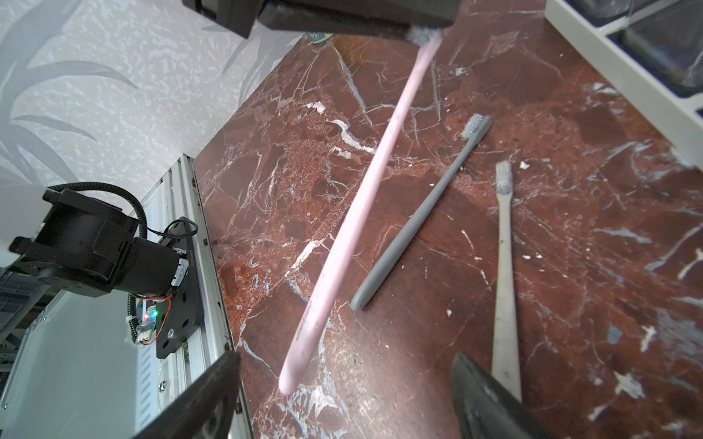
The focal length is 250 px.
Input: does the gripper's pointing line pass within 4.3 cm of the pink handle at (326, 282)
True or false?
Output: True
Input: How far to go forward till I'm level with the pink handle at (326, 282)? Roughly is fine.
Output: Approximately 0.02 m.
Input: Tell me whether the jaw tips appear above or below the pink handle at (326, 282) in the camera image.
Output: Below.
